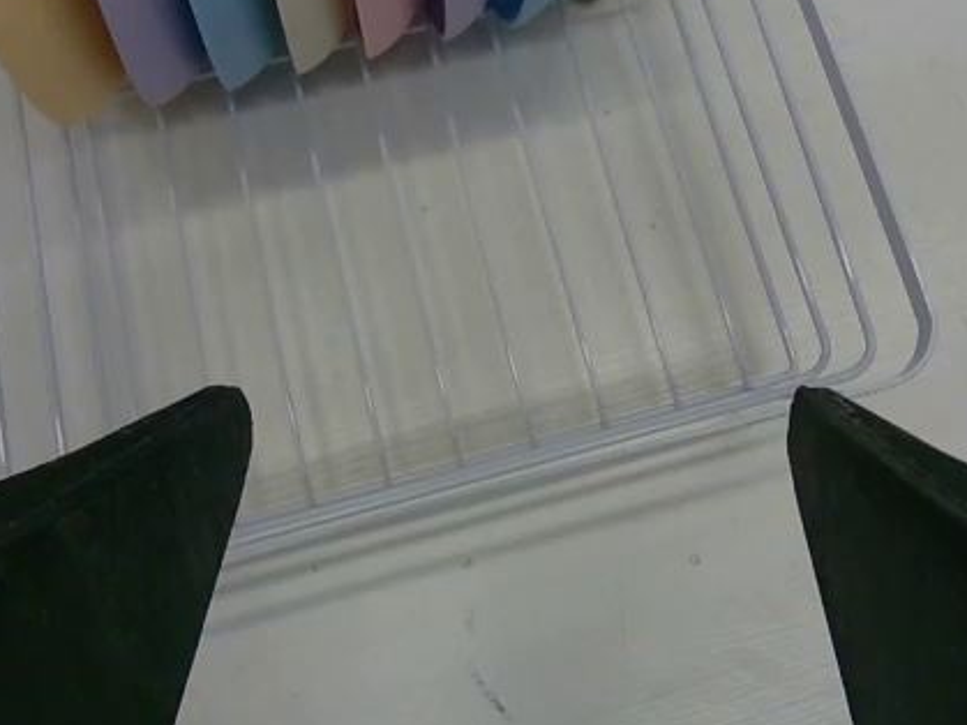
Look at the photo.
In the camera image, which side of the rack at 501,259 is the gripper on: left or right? right
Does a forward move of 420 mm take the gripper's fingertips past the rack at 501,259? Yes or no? yes
